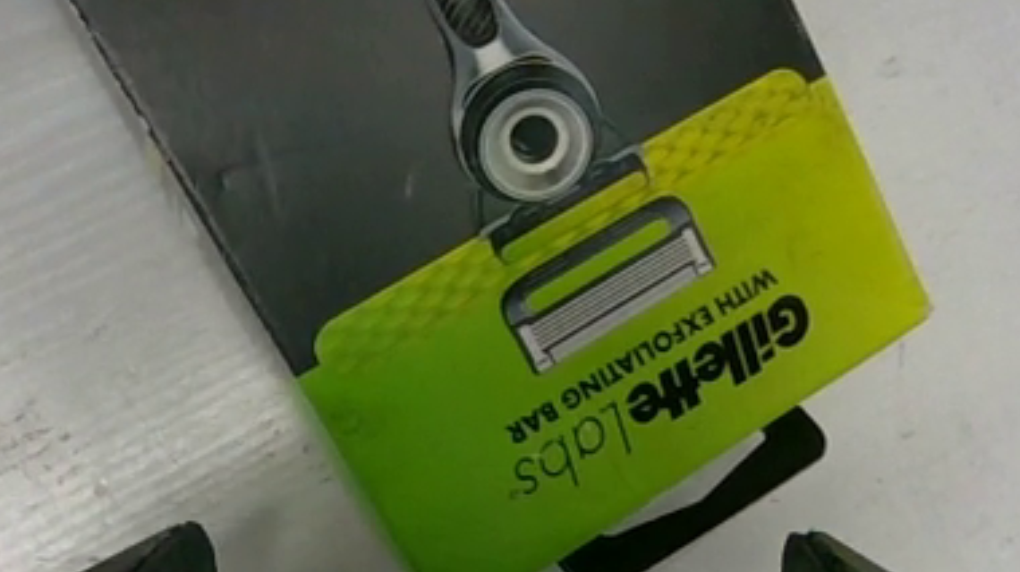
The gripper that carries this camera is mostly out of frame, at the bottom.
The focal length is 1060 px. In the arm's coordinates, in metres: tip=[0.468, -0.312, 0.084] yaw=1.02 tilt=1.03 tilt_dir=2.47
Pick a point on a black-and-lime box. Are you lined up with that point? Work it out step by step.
Black-and-lime box: at (454, 41)
Where the gripper would land if lowered vertically: (491, 550)
Error right in the image ≈ -0.008 m
Error up in the image ≈ 0.072 m
Image right, in the arm's axes = (cos(yaw), sin(yaw)) = (cos(1.02), sin(1.02)) = (0.523, 0.852)
Image up, in the arm's axes = (-sin(yaw), cos(yaw)) = (-0.852, 0.523)
Move = error right * image right + error up * image up = -0.008 * (0.523, 0.852) + 0.072 * (-0.852, 0.523) = (-0.066, 0.031) m
Target = tip + move = (0.468, -0.312) + (-0.066, 0.031) = (0.402, -0.281) m
Distance to move = sqrt((-0.066)^2 + 0.031^2) = 0.073 m
Lined up (within 0.02 m)? 0.073 >= 0.02, so no
